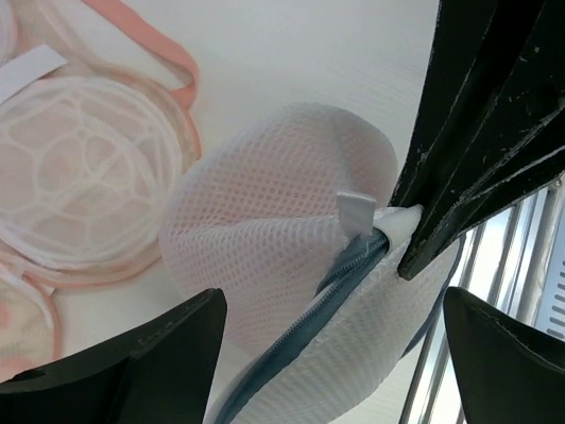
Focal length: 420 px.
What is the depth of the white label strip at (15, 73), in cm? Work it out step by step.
Real span: about 2.2 cm
Edge pixels: (8, 62), (25, 86)
Apparent span = sqrt((25 - 8)^2 + (86 - 62)^2) = 29 px
Distance from the camera = focal length * real span / apparent span = 420 * 2.2 / 29 = 31.9 cm
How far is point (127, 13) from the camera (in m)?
0.358
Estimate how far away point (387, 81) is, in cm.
39.0
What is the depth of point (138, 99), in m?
0.330
